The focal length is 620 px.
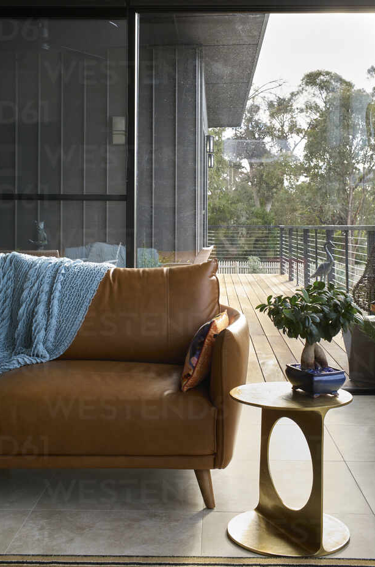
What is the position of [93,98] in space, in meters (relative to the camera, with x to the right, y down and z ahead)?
(-0.60, -1.17, 3.89)

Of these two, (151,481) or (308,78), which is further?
(308,78)

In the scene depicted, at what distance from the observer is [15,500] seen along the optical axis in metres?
2.41

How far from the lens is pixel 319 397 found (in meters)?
2.13

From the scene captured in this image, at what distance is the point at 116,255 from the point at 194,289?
1.16 meters

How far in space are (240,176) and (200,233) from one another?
0.45m

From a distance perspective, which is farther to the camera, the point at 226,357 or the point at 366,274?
the point at 366,274

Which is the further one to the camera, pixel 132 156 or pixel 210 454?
pixel 132 156

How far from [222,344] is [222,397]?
192 mm

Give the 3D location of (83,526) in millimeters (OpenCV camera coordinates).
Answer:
(-365, 853, 2201)

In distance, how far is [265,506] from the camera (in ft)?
7.39

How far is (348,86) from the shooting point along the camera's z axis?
3.97 metres

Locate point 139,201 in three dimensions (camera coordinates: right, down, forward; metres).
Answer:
(-0.31, -0.52, 3.96)

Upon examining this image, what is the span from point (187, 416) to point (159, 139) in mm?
2196

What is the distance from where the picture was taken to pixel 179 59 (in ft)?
12.9

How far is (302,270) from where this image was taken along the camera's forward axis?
4.09m

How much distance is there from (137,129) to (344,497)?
2.52 meters

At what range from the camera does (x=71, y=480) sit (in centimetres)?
262

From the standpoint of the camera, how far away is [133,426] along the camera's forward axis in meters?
2.29

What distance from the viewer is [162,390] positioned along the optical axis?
7.79 feet

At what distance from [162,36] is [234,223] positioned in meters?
1.27
